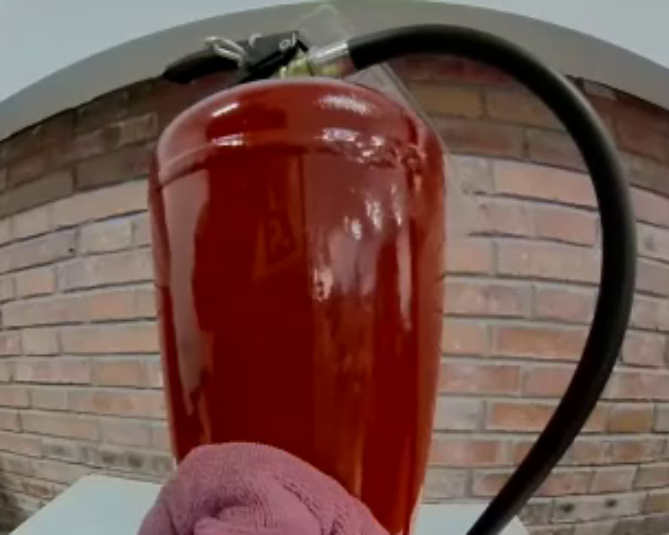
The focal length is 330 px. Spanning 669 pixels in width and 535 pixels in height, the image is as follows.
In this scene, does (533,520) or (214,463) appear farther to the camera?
(533,520)

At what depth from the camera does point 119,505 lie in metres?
0.38

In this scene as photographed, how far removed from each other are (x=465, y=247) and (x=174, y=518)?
0.50 metres

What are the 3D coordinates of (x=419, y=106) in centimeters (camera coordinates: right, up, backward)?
(12.8, 24.0, -51.4)

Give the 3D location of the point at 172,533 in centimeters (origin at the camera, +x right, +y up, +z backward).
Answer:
(-4.6, -7.7, -6.9)

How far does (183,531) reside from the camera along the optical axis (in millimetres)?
69

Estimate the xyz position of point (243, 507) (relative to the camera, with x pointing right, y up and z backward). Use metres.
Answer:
(-0.024, -0.065, -0.073)

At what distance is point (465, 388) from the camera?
0.48 meters

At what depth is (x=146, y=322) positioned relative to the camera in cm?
48.8

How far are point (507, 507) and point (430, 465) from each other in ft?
1.31

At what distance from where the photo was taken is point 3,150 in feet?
1.70

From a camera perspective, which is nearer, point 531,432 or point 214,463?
point 214,463

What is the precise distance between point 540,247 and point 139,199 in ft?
2.04

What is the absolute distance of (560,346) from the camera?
489mm

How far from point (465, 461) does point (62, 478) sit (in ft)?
2.65

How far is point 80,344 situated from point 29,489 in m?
0.44

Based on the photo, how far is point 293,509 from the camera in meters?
0.08

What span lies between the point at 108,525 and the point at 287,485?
52.1cm

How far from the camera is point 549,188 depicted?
1.667 feet

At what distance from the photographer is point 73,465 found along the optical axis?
0.46 m
